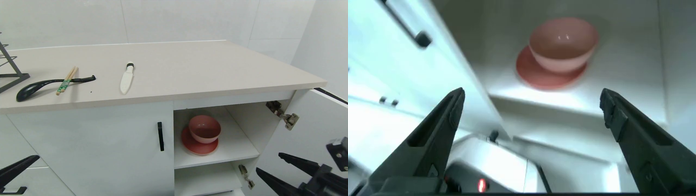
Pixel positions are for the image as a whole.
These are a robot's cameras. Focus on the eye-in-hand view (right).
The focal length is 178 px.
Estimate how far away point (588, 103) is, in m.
0.36
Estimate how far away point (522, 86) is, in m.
0.41
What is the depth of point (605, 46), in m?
0.41
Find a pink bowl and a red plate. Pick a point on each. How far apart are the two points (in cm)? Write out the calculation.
Pink bowl: at (564, 42), depth ~ 41.7 cm
Red plate: at (552, 76), depth ~ 39.1 cm
Offset across the image ~ 9.1 cm
Depth offset = 41.7 - 39.1 = 2.6 cm
Total distance = sqrt(offset across the image**2 + depth offset**2) = sqrt(9.1**2 + 2.6**2) = 9.5 cm
